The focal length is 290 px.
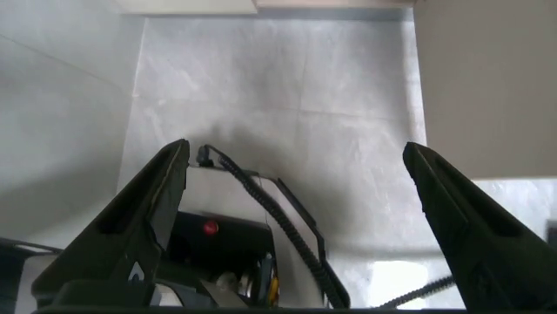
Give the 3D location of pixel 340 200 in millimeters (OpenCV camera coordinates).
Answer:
(178, 123, 787)

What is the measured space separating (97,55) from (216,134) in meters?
0.394

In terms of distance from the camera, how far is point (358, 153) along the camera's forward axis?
2.549 feet

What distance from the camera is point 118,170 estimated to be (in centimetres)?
94.4

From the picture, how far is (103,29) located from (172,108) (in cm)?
28.2

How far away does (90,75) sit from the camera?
789 mm

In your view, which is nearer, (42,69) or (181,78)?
(42,69)

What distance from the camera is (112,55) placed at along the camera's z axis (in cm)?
84.5

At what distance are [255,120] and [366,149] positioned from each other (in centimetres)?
32.9

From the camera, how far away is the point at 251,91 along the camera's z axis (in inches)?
33.92

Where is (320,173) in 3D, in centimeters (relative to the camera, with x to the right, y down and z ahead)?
(12.5, 4.9, 80.0)

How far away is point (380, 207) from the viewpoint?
761 mm

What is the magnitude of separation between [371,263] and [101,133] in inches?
33.89

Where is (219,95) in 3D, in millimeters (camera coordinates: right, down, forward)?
(-174, -186, 883)

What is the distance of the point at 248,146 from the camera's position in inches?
33.36

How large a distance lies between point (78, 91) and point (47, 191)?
0.274 meters

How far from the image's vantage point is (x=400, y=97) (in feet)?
2.514

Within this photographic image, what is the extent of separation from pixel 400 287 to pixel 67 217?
3.064 ft

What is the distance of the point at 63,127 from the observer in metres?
0.739
